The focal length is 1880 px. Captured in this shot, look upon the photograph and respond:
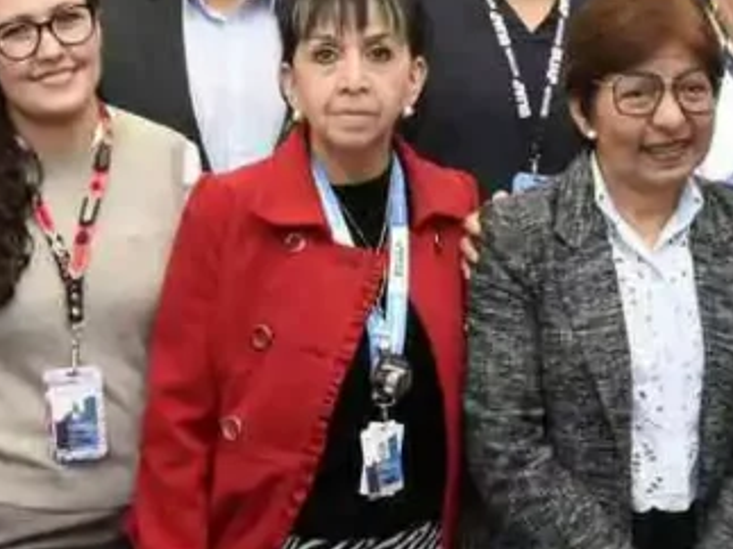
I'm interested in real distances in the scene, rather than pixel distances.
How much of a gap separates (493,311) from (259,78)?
0.87m

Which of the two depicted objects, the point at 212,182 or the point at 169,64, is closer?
the point at 212,182

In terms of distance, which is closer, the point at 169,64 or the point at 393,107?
the point at 393,107

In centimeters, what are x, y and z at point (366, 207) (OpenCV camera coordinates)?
(0, -9, 251)

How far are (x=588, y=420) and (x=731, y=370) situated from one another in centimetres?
20

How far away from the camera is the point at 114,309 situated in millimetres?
2534

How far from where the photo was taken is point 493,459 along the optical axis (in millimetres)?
2422

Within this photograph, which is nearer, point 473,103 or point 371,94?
point 371,94

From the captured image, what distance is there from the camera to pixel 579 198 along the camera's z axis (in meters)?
2.48

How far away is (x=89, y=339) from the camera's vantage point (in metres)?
2.53

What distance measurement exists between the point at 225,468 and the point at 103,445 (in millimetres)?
199

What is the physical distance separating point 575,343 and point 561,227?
156 mm

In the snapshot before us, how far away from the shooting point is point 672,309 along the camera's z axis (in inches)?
96.6

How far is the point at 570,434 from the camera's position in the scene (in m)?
2.45

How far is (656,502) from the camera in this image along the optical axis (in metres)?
2.46

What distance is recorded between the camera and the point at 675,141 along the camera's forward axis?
7.90ft

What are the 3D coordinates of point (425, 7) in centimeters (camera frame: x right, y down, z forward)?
(9, -43, 301)

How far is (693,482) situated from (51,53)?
3.38ft

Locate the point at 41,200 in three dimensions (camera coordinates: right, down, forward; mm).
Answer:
(-443, -101, 2562)

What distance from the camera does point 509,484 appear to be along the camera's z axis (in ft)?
7.93

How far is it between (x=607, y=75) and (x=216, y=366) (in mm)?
634
